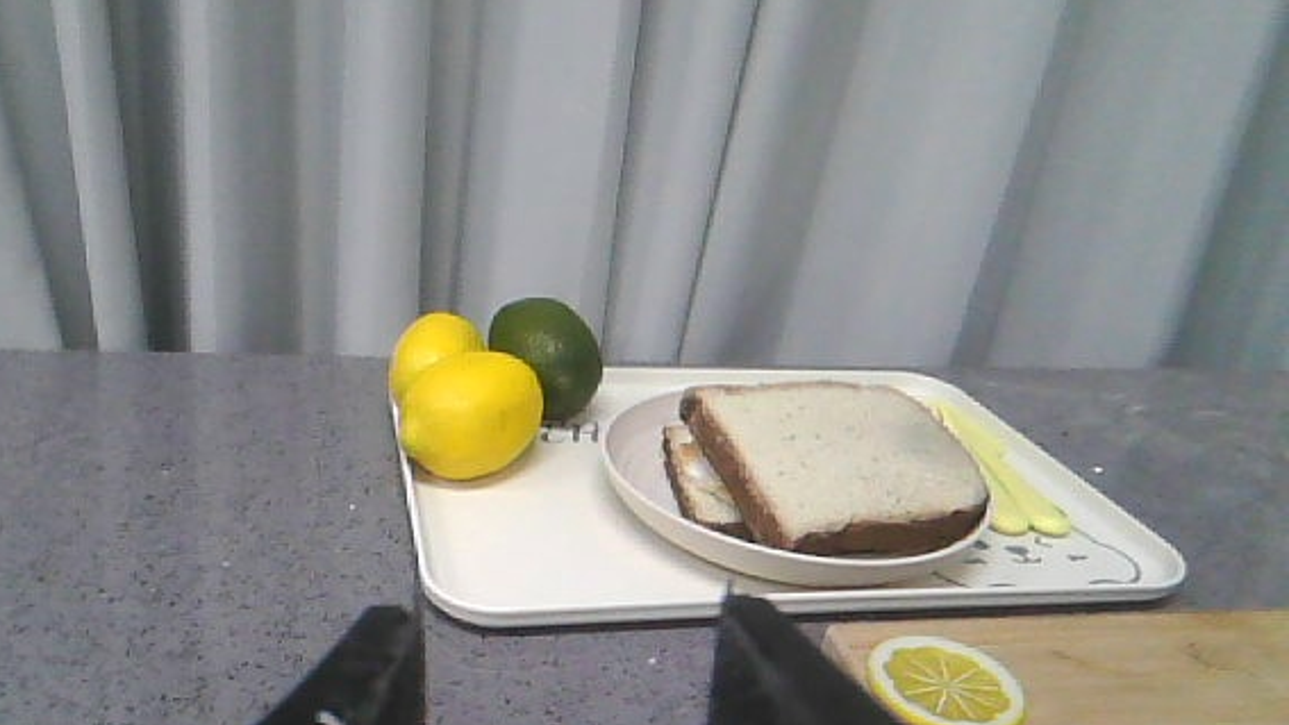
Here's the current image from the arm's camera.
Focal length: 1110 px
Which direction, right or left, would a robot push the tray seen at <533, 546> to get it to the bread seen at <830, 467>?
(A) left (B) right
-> (B) right
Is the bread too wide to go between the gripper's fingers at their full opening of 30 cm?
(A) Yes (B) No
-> (B) No
